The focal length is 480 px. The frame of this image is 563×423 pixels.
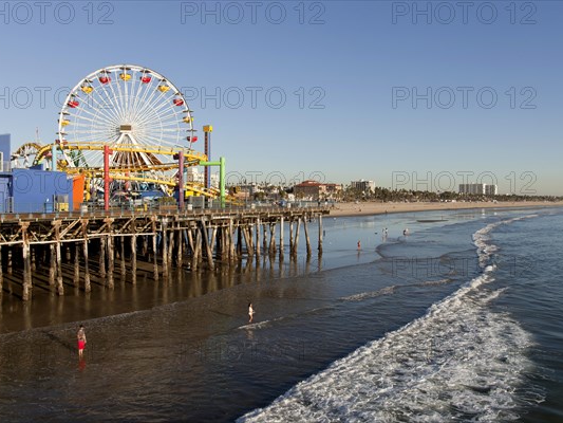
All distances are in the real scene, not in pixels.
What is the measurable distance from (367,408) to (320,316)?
8203 mm

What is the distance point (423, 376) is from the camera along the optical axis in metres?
14.3

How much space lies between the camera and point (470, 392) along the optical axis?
13.2 metres

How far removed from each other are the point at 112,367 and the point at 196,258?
1570 centimetres

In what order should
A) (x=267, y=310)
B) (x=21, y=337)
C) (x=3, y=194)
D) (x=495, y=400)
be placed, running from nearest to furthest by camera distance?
1. (x=495, y=400)
2. (x=21, y=337)
3. (x=267, y=310)
4. (x=3, y=194)

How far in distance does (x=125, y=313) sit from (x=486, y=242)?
44.0 metres

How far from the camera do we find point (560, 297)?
24.7 m

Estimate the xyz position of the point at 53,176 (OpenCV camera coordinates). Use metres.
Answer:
(-13.13, -2.03, 27.73)

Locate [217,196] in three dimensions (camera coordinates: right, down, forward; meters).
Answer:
(-7.15, -1.69, 53.35)

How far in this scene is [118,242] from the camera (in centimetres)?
3522

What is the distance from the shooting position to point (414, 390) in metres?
13.4

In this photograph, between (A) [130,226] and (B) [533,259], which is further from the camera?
(B) [533,259]

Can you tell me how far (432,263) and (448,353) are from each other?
847 inches

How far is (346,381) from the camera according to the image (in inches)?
544

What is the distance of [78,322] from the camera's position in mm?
18386

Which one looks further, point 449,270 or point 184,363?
point 449,270

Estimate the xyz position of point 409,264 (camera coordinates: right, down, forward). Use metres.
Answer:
(9.60, 4.01, 36.04)

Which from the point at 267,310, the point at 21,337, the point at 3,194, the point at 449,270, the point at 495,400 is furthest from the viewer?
the point at 449,270

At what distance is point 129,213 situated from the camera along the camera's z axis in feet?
85.3

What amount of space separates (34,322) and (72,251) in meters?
17.7

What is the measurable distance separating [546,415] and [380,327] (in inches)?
301

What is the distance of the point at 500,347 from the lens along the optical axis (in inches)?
666

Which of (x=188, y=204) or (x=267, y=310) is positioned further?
(x=188, y=204)
